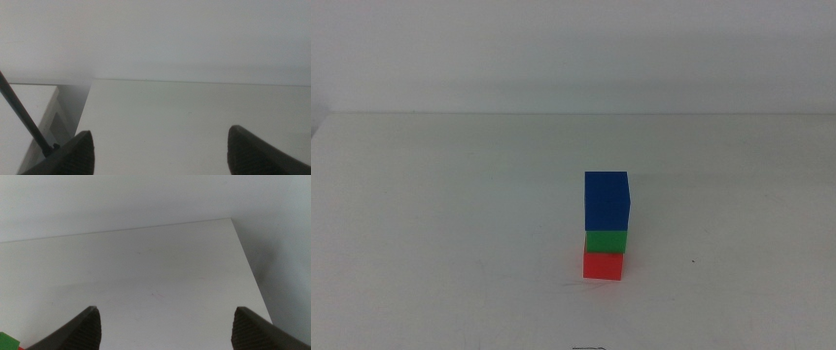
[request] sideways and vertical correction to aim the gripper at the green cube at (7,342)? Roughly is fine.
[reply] 244 millimetres left / 169 millimetres down.
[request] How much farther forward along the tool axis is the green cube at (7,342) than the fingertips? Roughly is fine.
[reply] 184 millimetres.
